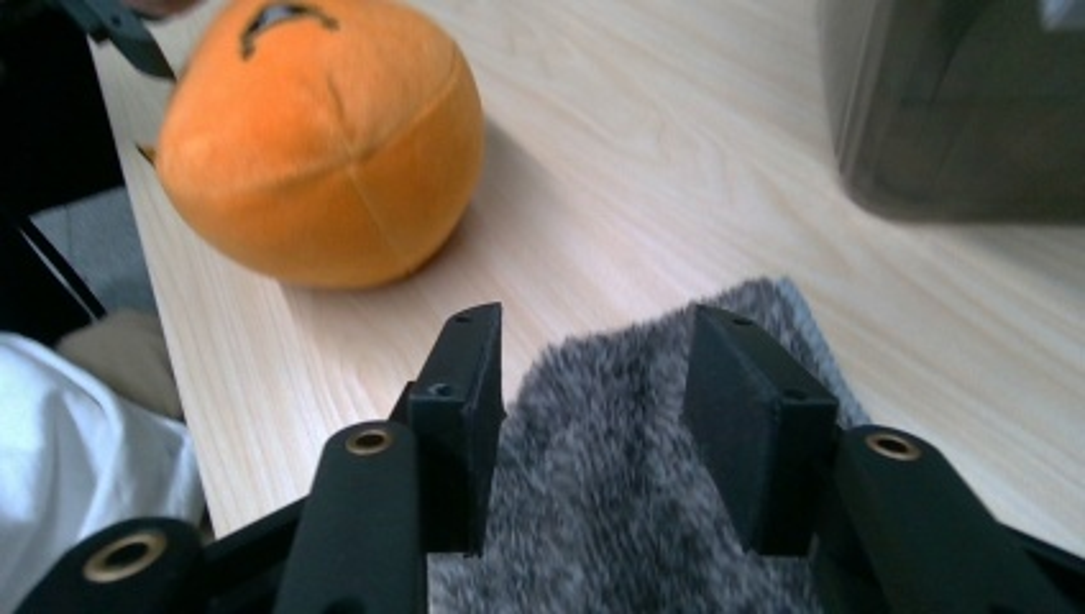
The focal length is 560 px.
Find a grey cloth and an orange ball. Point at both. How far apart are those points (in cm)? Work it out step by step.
Grey cloth: at (607, 530), depth ≈ 13.7 cm
Orange ball: at (318, 159), depth ≈ 16.9 cm
Gap in the image plane ≈ 13.1 cm
Depth gap = 16.9 − 13.7 = 3.2 cm
Distance = √(gap in the image plane² + depth gap²) = √(13.1² + 3.2²) = 13.5 cm
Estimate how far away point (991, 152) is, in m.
0.185
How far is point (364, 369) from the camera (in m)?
0.221
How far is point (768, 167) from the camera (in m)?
0.247
